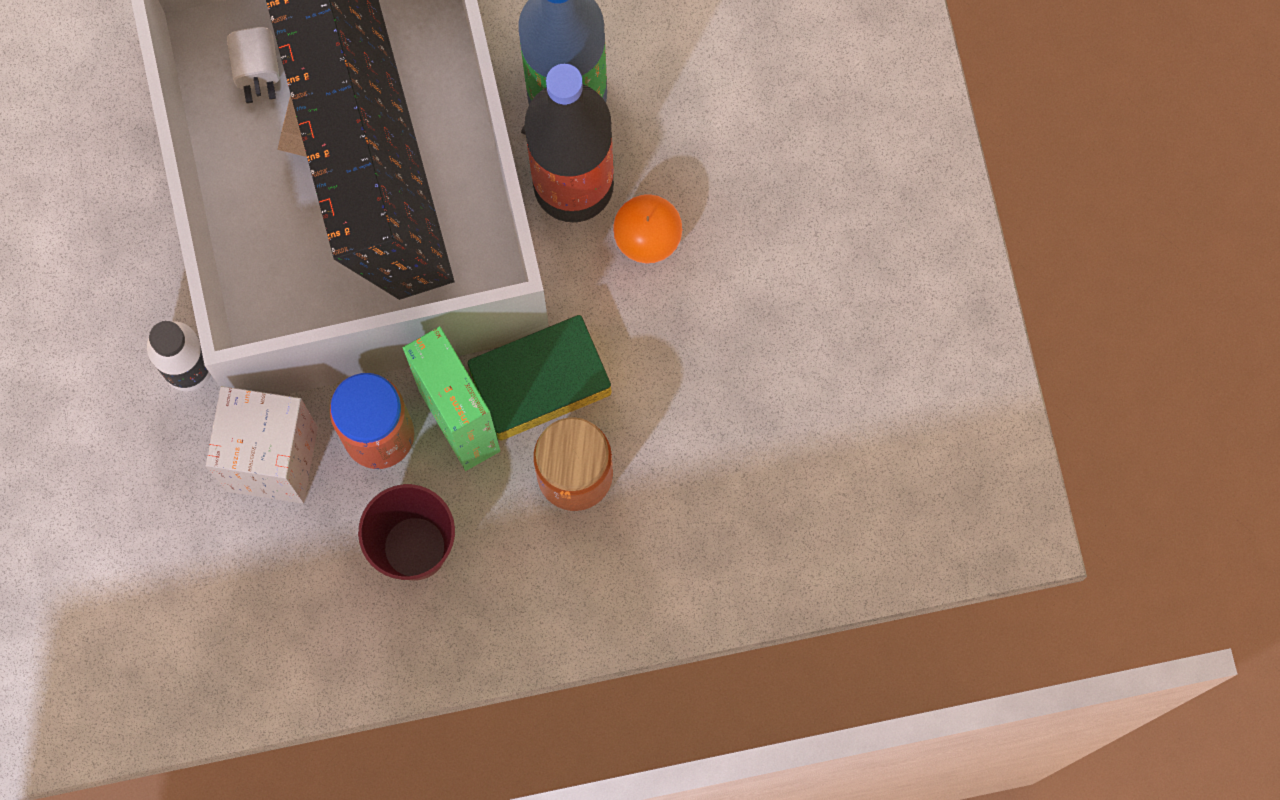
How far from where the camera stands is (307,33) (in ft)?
7.73

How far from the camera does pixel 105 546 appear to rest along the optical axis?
2.54 meters

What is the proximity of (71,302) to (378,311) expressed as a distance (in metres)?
0.29

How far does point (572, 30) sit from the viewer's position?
7.884 ft

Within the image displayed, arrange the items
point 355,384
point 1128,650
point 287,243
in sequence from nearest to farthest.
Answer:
1. point 355,384
2. point 287,243
3. point 1128,650

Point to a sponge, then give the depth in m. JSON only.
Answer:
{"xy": [540, 377], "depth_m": 2.528}

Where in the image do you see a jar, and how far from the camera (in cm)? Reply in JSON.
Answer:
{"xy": [372, 420], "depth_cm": 242.9}

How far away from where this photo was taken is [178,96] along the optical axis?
2.59 metres

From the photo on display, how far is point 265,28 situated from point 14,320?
1.178ft

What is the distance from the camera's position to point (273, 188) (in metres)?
2.60

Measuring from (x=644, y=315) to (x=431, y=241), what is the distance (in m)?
0.23

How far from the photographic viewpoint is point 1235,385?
327.0 centimetres

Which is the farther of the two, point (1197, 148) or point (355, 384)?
point (1197, 148)

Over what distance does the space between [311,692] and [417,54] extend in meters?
0.61

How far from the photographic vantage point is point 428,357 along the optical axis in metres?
2.39

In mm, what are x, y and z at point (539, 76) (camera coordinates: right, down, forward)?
(-90, -289, 2481)

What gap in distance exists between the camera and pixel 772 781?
2.16 meters

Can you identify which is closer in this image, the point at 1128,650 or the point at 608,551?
the point at 608,551

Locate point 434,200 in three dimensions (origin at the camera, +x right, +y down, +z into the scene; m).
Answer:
(-0.193, -0.187, 2.602)
